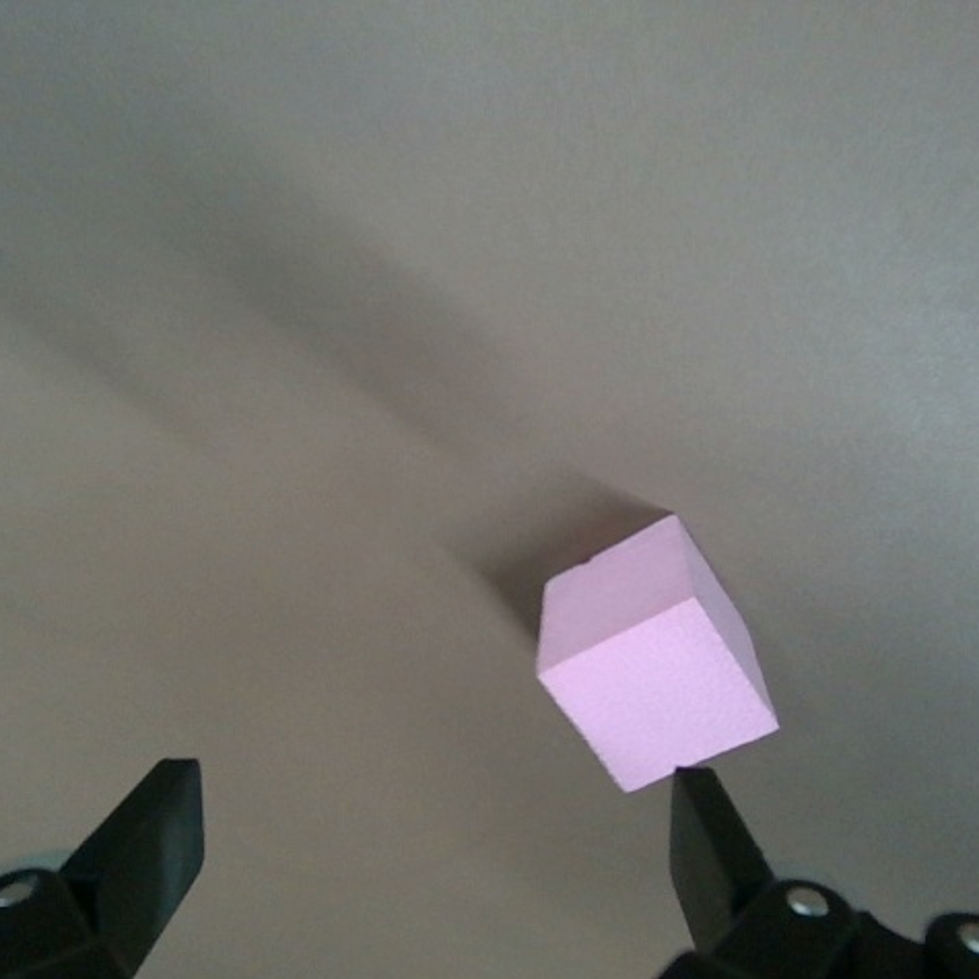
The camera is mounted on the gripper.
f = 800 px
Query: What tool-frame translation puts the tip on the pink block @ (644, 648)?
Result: 59 mm right, 9 mm up and 88 mm forward to get there.
